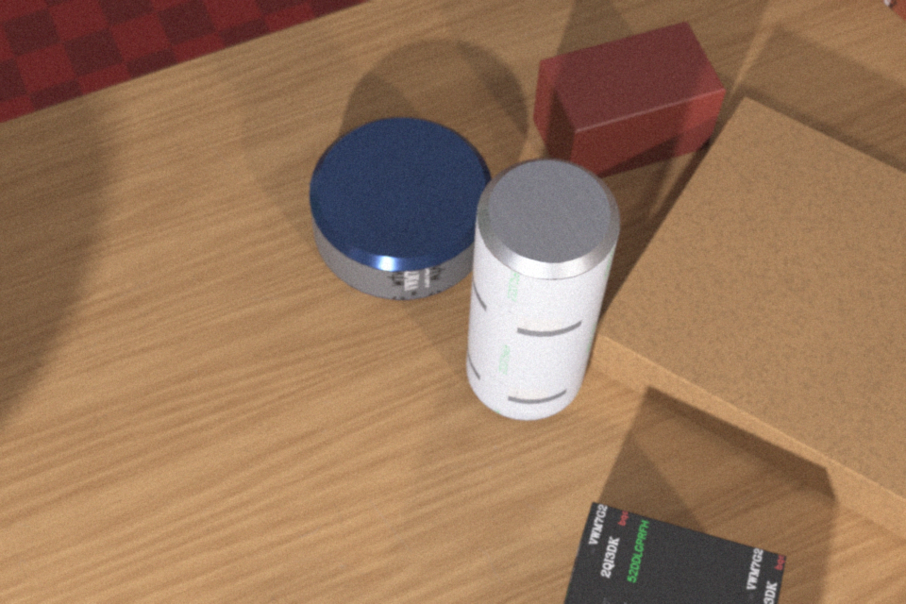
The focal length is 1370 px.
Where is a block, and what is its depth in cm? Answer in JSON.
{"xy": [629, 101], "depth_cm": 63.5}
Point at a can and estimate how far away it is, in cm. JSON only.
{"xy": [398, 207], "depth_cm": 61.9}
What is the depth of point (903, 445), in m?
0.57
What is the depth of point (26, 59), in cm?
164.4
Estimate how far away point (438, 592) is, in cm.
56.9
